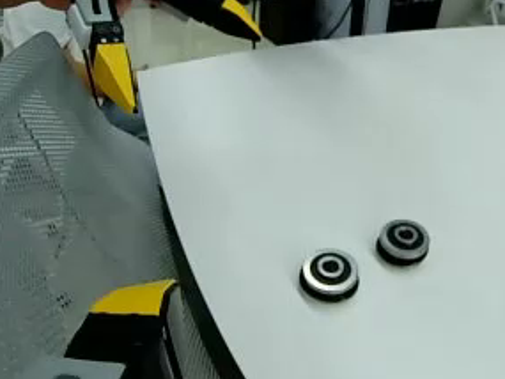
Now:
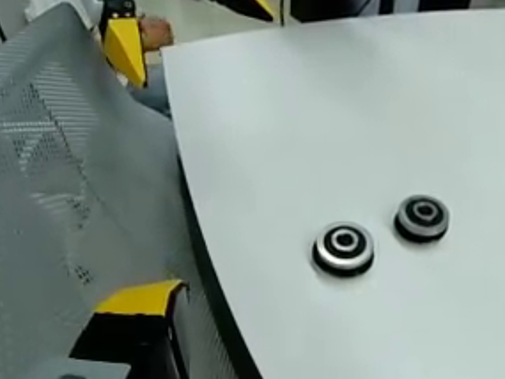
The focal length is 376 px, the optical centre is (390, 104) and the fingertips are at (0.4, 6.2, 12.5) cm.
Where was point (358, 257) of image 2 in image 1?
[344, 283]
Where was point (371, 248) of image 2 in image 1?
[356, 274]
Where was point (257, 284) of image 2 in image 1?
[246, 307]
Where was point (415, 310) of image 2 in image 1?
[400, 332]
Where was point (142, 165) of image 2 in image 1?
[124, 192]
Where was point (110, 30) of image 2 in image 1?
[99, 56]
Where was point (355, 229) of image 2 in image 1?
[339, 255]
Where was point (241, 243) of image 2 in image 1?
[228, 267]
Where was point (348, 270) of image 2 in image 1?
[334, 295]
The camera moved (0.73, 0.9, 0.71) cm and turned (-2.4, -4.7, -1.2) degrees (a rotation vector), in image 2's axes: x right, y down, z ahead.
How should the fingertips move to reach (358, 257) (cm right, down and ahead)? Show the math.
In image 1: (344, 283)
Lens distortion: too large to triangulate
Estimated depth ≈ 25.1 cm
Right of the camera ≈ -2.2 cm
Down from the camera ≈ 10.9 cm
From the fingertips = (right, down, depth) - fingertips = (-2.2, 10.9, 25.1) - (0.4, 6.2, 12.5) = (-2.6, 4.7, 12.6) cm
Would closing now pinch that exact spot? no
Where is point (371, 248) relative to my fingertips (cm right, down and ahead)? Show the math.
In image 1: (356, 274)
Lens distortion: too large to triangulate
Estimated depth ≈ 26.0 cm
Right of the camera ≈ -1.4 cm
Down from the camera ≈ 10.6 cm
From the fingertips = (right, down, depth) - fingertips = (-1.4, 10.6, 26.0) - (0.4, 6.2, 12.5) = (-1.8, 4.4, 13.5) cm
Would closing now pinch that exact spot? no
